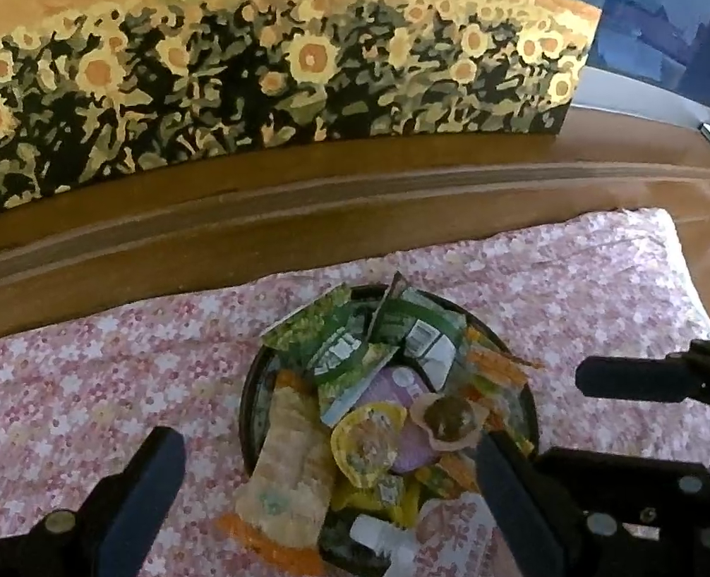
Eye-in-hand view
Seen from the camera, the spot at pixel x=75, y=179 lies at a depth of 200 millimetres.
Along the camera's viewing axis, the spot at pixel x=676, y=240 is 376 millimetres out.
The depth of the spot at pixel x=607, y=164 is 325 millimetres.
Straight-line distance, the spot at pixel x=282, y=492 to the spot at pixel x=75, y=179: 200 millimetres.
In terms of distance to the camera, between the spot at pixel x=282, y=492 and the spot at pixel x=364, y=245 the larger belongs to the spot at pixel x=364, y=245.
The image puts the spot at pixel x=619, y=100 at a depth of 391 millimetres.
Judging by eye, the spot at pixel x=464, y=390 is 244 millimetres from the camera.
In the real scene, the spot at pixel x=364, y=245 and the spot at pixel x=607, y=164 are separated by 240 millimetres, point to point.
